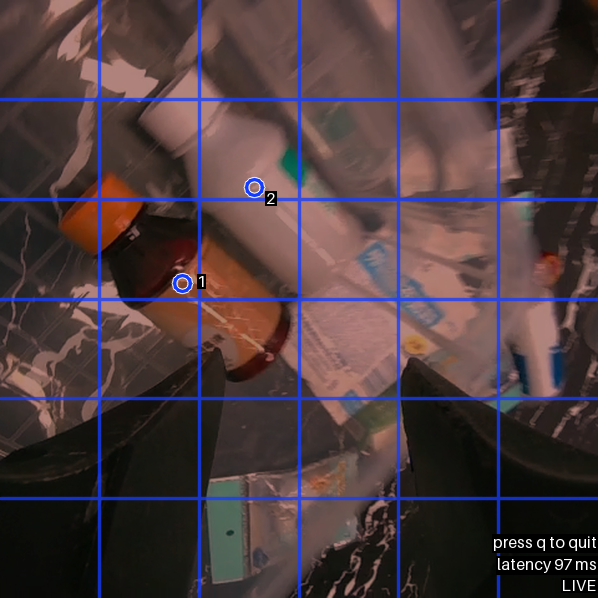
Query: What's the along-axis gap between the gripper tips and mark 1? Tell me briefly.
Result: 1.7 inches forward.
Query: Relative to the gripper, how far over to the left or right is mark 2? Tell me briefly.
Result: Roughly 0.9 inches left for mark 2.
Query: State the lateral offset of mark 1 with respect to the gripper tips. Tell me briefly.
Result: Roughly 1.9 inches left for mark 1.
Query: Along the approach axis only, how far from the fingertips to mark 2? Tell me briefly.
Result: It's 2.9 inches.
